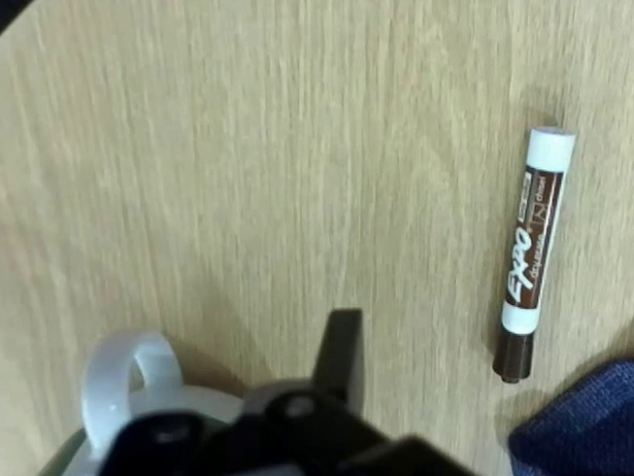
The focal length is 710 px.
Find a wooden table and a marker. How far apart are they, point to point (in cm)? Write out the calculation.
Wooden table: at (230, 146), depth ~ 30.0 cm
Marker: at (534, 242), depth ~ 30.0 cm
Offset across the image ~ 13.4 cm
Depth offset = 30.0 - 30.0 = 0.0 cm
Total distance = sqrt(offset across the image**2 + depth offset**2) = sqrt(13.4**2 + 0.0**2) = 13.4 cm
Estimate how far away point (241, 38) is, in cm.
28.4
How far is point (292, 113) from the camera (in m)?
0.29
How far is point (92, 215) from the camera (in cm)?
31.0
